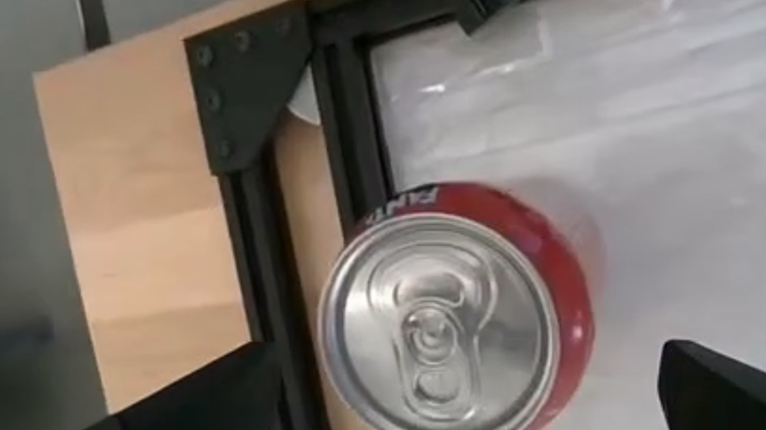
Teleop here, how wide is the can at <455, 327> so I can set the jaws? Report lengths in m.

Close to 0.064 m.

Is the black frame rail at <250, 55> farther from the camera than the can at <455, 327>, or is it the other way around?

The black frame rail is deeper.

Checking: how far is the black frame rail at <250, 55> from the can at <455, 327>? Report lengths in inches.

About 6.9 in apart.

